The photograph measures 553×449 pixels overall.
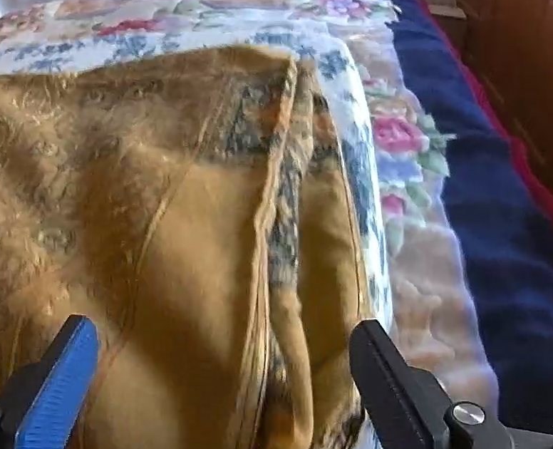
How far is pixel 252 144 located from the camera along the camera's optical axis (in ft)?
0.714

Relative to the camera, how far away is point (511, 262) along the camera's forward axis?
52.8cm

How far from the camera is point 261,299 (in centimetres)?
14.8

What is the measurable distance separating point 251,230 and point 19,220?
0.115 meters

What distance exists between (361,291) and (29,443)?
14.4 cm

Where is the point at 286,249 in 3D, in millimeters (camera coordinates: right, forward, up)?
(4, 189, -11)

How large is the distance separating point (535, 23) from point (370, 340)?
5.289ft

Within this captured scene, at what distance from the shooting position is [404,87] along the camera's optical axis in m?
0.846

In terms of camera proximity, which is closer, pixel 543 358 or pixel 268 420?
pixel 268 420

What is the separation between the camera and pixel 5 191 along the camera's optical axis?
205mm

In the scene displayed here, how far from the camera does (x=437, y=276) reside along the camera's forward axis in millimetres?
519

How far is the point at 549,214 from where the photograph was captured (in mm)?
578

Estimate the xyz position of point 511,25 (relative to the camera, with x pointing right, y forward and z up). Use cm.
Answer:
(93.6, 140.1, 74.8)

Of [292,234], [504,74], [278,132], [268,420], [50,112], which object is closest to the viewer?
[268,420]

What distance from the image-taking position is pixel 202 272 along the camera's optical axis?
0.156 m

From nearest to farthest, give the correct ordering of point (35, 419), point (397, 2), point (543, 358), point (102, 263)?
1. point (35, 419)
2. point (102, 263)
3. point (543, 358)
4. point (397, 2)

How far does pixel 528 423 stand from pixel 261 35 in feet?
1.559

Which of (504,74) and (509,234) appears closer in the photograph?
(509,234)

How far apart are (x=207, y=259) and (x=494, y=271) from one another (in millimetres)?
478

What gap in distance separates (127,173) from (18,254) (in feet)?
0.217

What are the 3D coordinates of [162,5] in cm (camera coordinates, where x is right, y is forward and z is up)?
(-34.3, 121.4, 68.4)

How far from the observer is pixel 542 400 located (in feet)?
1.269

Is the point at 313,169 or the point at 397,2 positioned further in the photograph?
the point at 397,2
